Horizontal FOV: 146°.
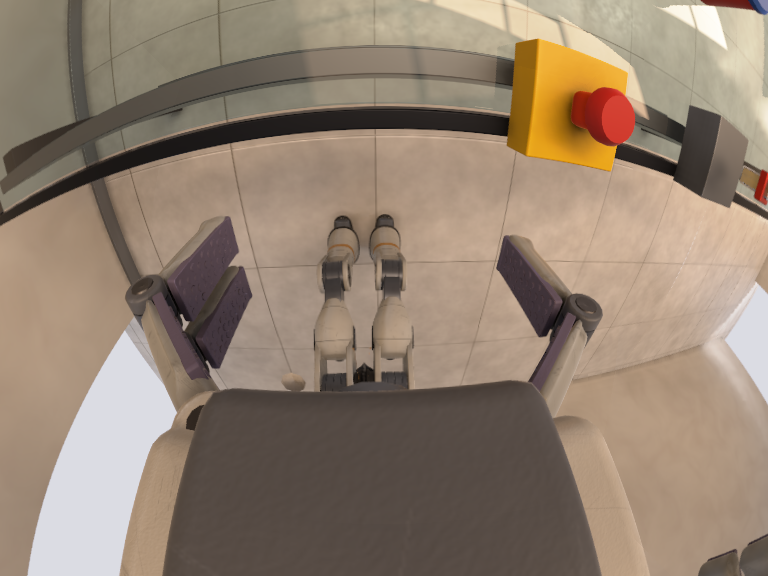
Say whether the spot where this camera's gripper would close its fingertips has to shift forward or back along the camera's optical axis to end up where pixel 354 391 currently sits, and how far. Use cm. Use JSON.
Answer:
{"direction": "back", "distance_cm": 10.5}

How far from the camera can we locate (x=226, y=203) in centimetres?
109.2

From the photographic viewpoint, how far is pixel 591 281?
1444mm

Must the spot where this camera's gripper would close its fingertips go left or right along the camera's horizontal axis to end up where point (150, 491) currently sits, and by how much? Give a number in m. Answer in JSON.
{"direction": "left", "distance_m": 0.029}

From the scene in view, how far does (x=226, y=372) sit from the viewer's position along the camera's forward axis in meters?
1.766

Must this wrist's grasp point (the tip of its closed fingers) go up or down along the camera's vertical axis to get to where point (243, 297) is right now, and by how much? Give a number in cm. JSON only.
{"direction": "down", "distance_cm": 2.0}

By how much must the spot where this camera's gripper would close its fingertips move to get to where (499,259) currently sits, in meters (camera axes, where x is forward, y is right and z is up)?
(0.002, 0.060, -0.002)

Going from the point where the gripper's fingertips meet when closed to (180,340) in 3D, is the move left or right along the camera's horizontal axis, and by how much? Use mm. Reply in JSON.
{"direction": "left", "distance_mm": 42}

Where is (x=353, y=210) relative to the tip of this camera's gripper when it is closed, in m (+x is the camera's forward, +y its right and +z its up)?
(1.026, -0.114, 0.290)

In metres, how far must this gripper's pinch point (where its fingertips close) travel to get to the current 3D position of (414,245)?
1.157

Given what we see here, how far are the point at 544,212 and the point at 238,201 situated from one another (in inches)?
51.70

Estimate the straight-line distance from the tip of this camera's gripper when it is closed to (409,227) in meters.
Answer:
1.114

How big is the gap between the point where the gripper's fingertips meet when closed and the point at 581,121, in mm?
217

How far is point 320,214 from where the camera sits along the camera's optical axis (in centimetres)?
115.9

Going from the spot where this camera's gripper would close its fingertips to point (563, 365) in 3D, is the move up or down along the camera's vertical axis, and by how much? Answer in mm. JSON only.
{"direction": "down", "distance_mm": 37}

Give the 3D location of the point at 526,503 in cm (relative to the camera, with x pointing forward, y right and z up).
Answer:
(1.5, 1.0, -1.5)

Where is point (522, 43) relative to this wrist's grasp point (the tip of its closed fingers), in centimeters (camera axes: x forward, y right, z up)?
(5.4, 12.9, 20.2)

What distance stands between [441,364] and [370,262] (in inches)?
33.50

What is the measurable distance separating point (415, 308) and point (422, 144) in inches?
31.03

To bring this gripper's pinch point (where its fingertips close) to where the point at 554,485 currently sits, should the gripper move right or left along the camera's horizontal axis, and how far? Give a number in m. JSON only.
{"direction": "right", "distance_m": 0.018}
